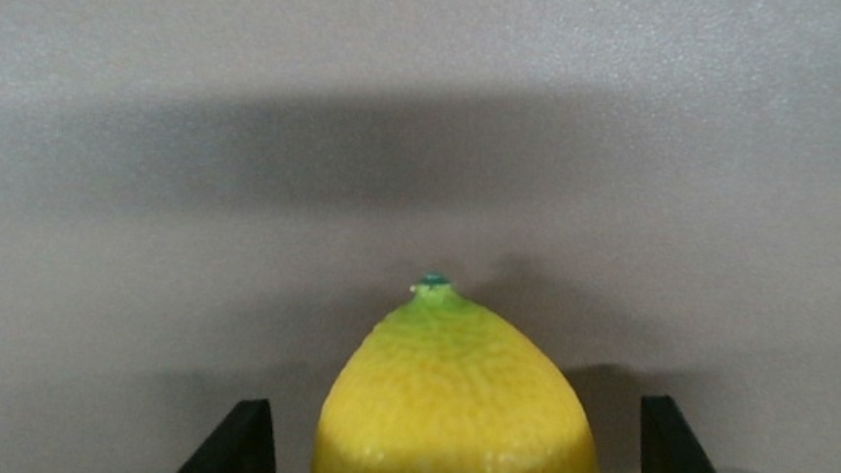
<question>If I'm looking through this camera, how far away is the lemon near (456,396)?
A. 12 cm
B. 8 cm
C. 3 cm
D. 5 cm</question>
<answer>A</answer>
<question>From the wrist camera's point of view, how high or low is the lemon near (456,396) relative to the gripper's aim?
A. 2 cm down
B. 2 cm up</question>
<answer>B</answer>
